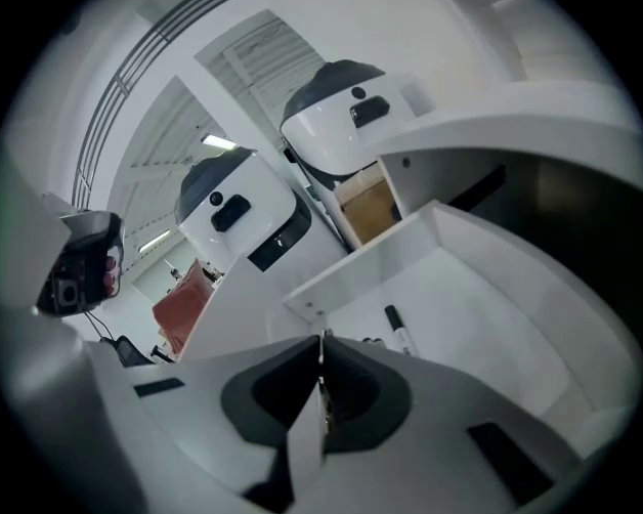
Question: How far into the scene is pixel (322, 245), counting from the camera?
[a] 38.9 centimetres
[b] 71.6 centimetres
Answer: [b]

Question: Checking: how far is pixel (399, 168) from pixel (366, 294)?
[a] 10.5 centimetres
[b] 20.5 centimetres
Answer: [b]

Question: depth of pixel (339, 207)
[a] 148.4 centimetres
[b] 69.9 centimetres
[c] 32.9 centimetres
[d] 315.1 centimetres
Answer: [c]

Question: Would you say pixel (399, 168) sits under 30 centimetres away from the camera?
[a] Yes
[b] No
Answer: [a]

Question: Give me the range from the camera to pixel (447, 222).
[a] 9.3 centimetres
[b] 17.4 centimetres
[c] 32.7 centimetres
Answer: [b]

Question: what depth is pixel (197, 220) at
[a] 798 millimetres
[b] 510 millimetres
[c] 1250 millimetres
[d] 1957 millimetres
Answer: [b]

